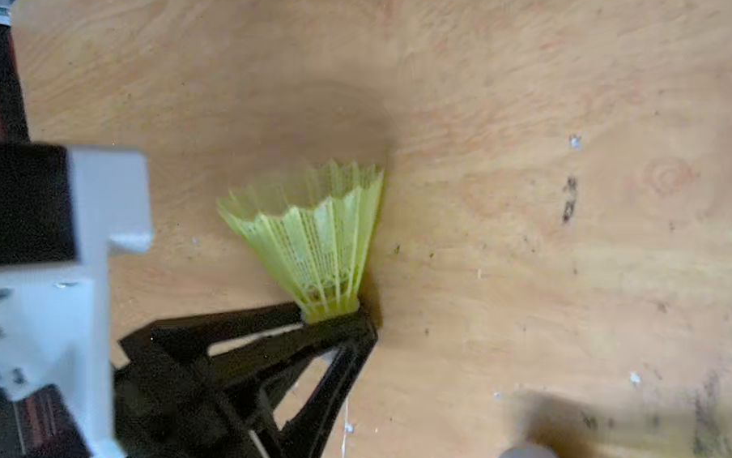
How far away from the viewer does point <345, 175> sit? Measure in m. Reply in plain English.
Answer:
The distance between the lens and point <345, 175> is 0.229 metres.
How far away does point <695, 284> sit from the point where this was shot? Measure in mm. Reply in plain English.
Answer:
The estimated depth of point <695, 284> from the camera is 144 millimetres.
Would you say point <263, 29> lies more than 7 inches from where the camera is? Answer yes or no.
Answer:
Yes.
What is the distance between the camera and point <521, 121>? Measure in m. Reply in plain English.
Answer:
The camera sees point <521, 121> at a depth of 0.181 metres.
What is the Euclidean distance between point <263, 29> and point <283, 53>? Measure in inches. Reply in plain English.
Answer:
Taking depth into account, point <263, 29> and point <283, 53> are 0.8 inches apart.
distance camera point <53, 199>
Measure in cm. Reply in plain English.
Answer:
Measured from the camera, point <53, 199> is 16.5 centimetres away.
